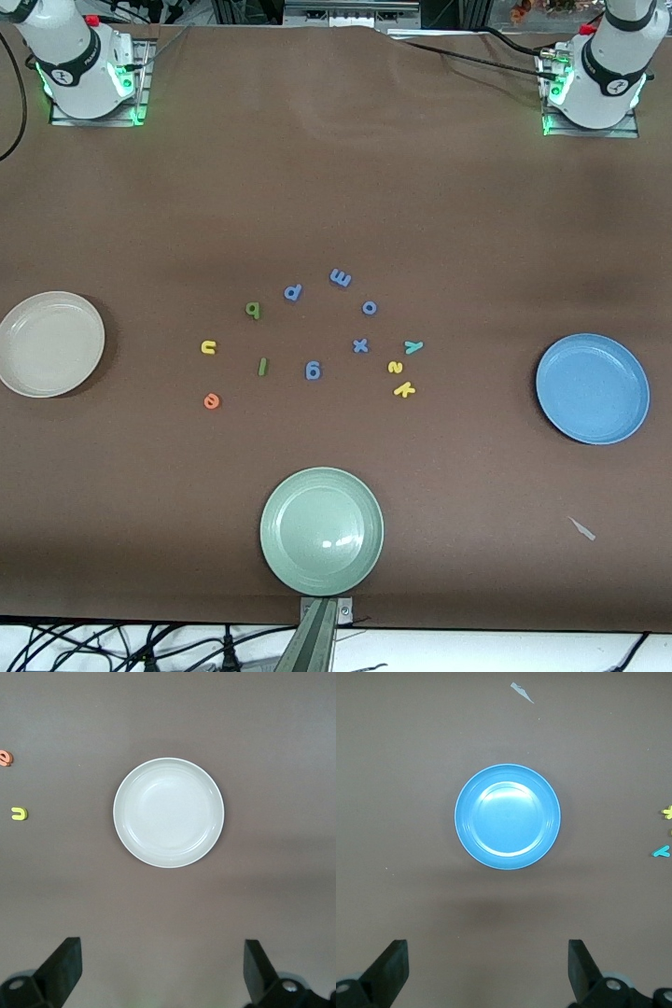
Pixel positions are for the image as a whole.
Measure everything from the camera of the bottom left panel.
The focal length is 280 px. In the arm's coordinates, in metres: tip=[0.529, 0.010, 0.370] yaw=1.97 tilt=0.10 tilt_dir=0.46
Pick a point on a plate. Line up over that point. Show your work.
Plate: at (168, 812)
Going straight down, the gripper lands at: (174, 834)
Offset right in the image: about -0.010 m
Offset up in the image: about 0.042 m
Image right, in the arm's axes = (cos(yaw), sin(yaw)) = (cos(1.97), sin(1.97)) = (-0.389, 0.921)
Image up, in the arm's axes = (-sin(yaw), cos(yaw)) = (-0.921, -0.389)
Move = offset right * image right + offset up * image up = -0.010 * (-0.389, 0.921) + 0.042 * (-0.921, -0.389) = (-0.035, -0.026) m
Target = tip + move = (0.529, 0.010) + (-0.035, -0.026) = (0.494, -0.016) m
Length of the move = sqrt((-0.035)^2 + (-0.026)^2) = 0.044 m
Lined up already (within 0.02 m)? 0.044 >= 0.02, so no
